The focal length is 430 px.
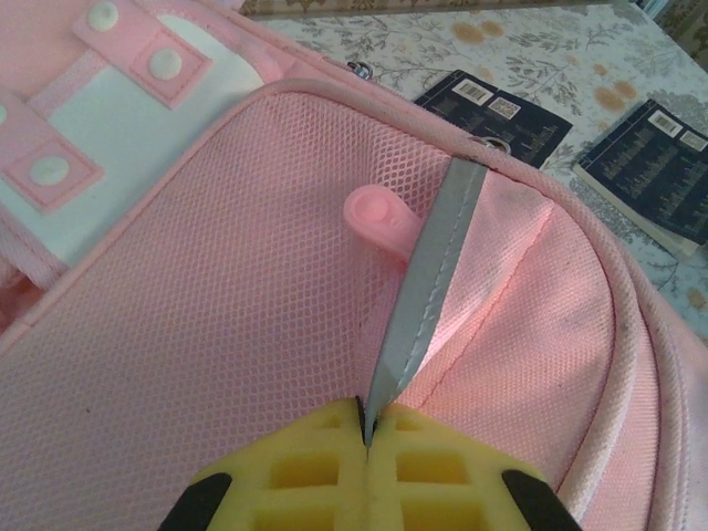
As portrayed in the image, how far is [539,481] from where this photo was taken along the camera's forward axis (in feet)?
0.201

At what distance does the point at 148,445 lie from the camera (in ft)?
0.372

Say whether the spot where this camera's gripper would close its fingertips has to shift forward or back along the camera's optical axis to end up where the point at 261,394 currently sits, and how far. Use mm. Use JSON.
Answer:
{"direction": "forward", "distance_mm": 21}

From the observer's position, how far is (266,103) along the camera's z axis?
0.150 meters

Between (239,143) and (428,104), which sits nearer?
(239,143)

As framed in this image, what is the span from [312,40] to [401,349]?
1.352ft

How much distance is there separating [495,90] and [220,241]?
1.270ft

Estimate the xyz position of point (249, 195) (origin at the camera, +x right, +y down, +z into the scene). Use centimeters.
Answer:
(-3.5, -2.3, 13.9)

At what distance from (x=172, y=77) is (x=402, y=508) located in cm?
16.4

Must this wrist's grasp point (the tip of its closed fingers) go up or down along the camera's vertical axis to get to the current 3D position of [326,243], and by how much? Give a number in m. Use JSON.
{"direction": "up", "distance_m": 0.041}

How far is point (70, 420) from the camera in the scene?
0.386 ft

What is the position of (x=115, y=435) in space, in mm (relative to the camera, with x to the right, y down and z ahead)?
(-65, 46, 115)

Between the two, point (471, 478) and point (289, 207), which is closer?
point (471, 478)

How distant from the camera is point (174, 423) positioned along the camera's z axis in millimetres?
115

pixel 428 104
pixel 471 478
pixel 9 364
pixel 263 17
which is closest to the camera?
pixel 471 478

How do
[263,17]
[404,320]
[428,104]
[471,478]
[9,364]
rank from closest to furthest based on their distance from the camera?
[471,478] < [404,320] < [9,364] < [428,104] < [263,17]

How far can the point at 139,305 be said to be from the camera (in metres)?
0.127

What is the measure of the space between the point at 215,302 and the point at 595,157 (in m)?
0.424

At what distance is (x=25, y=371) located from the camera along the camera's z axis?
123mm

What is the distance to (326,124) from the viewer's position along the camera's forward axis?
0.470 feet

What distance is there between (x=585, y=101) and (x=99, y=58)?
49.1 cm

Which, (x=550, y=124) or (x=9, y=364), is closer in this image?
(x=9, y=364)

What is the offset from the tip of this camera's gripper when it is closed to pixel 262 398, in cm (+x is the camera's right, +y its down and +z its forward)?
(-2.7, 0.1, 2.1)

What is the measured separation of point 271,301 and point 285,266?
11 millimetres

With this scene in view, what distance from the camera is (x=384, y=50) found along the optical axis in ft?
1.455

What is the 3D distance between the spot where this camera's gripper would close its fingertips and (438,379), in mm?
30

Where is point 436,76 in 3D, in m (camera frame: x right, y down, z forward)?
(0.081, -0.195, 0.442)
